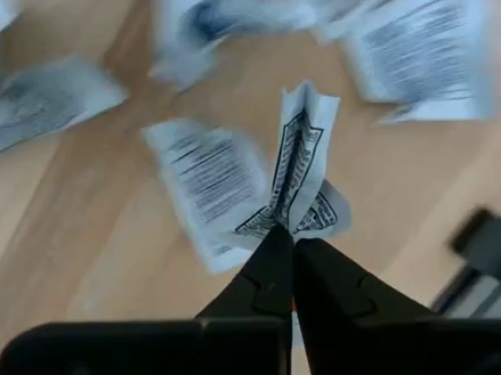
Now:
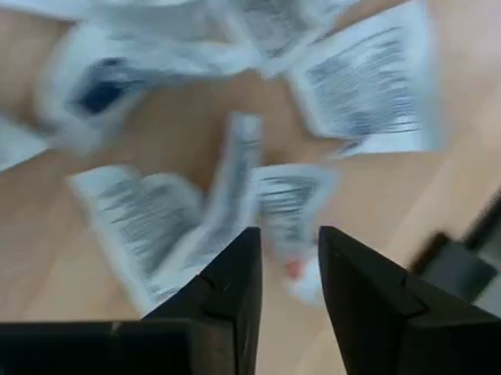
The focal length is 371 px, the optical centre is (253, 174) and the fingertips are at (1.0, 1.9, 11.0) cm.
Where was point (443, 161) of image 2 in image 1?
[490, 133]
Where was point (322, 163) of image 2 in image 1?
[373, 128]
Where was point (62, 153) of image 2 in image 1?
[139, 103]
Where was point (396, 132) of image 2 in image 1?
[448, 100]
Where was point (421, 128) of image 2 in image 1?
[473, 96]
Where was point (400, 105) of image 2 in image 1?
[453, 73]
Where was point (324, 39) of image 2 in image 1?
[384, 4]
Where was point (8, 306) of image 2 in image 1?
[80, 251]
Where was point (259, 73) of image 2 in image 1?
[317, 38]
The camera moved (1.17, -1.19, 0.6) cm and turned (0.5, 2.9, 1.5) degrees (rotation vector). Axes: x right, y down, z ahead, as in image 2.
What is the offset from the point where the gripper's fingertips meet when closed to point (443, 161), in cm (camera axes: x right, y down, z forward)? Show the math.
Match in image 1: (490, 133)
Lens distortion: small
Without the rotation = (490, 133) rotated by (-0.5, -2.9, -1.5) degrees = (463, 132)
Parallax in y = 132 - 161 = -29 px
Pixels from centre = 132 - 174 = -42 px
Depth = (focal length * move down - pixels from centre * move ahead) / parallax = (371 * (-1.19) - (-42) * 0.6) / (-29) = (-441.49 - (-25.2)) / (-29) = -416.29 / (-29) = 14.4 cm
Right of the camera = (x - centre x) * depth / focal length = (443 - 253) * 14.4 / 371 = 7.4 cm
Down from the camera = (y - centre y) * depth / focal length = (161 - 174) * 14.4 / 371 = -0.5 cm
From the fingertips = (right, down, depth) - fingertips = (7.4, -0.5, 14.4) - (1.0, 1.9, 11.0) = (6.4, -2.4, 3.4) cm
Is that point where the fingertips would close? no
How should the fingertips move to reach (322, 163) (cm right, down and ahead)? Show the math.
Match in image 1: (373, 128)
Lens distortion: small
Without the rotation = (373, 128) rotated by (-0.5, -2.9, -1.5) degrees = (351, 129)
Parallax in y = 129 - 163 = -34 px
Pixels from centre = 129 - 174 = -45 px
Depth = (focal length * move down - pixels from centre * move ahead) / parallax = (371 * (-1.19) - (-45) * 0.6) / (-34) = (-441.49 - (-27)) / (-34) = -414.49 / (-34) = 12.2 cm
Right of the camera = (x - centre x) * depth / focal length = (322 - 253) * 12.2 / 371 = 2.3 cm
Down from the camera = (y - centre y) * depth / focal length = (163 - 174) * 12.2 / 371 = -0.4 cm
From the fingertips = (right, down, depth) - fingertips = (2.3, -0.4, 12.2) - (1.0, 1.9, 11.0) = (1.3, -2.3, 1.2) cm
Is that point where the fingertips would close? no
